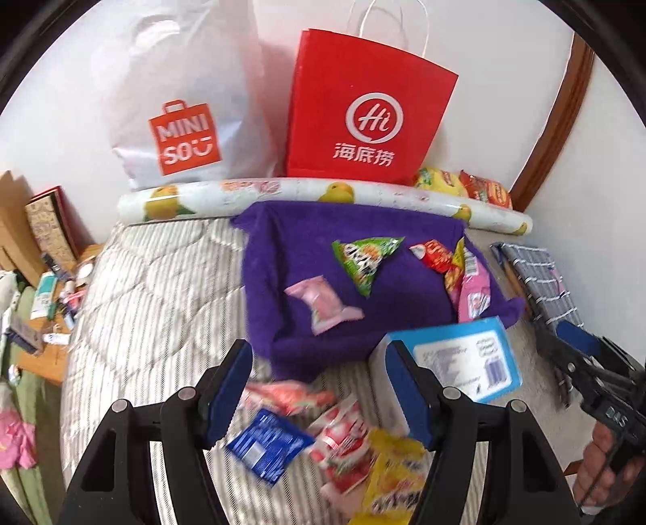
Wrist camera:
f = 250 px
Operator: Distance from camera: which is greater, the spot at (299, 385) or the spot at (246, 231)?
Robot: The spot at (246, 231).
Operator: Where along the depth axis is the spot at (168, 360), counting from the camera?
Robot: 20.5 centimetres.
Operator: Based on this photo, what's the distance between the spot at (320, 110) and the spot at (385, 456)?
Robot: 37.9 centimetres.
Operator: is the camera less than 70 centimetres away from the spot at (416, 166)
Robot: Yep.
Operator: How far away from the viewer does the spot at (530, 267) sit?
Robot: 36.1 centimetres.
